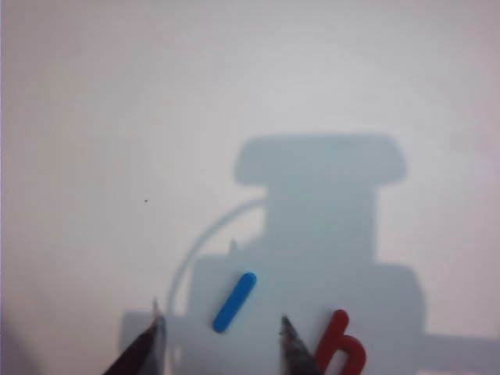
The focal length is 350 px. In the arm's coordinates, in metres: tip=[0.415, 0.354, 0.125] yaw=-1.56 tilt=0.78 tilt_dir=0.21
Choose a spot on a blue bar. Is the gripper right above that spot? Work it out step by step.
Blue bar: at (233, 302)
Spot straight below the gripper: (270, 296)
Gap right in the image ≈ -0.017 m
Gap up in the image ≈ -0.003 m
Image right, in the arm's axes = (cos(yaw), sin(yaw)) = (cos(-1.56), sin(-1.56)) = (0.011, -1.000)
Image up, in the arm's axes = (-sin(yaw), cos(yaw)) = (1.000, 0.011)
Move = gap right × image right + gap up × image up = -0.017 × (0.011, -1.000) + (-0.003) × (1.000, 0.011) = (-0.003, 0.017) m
Goal = tip + move = (0.415, 0.354) + (-0.003, 0.017) = (0.412, 0.371) m
Distance to move = √((-0.003)² + 0.017²) = 0.017 m
Lined up (within 0.02 m)? 0.017 < 0.02, so yes
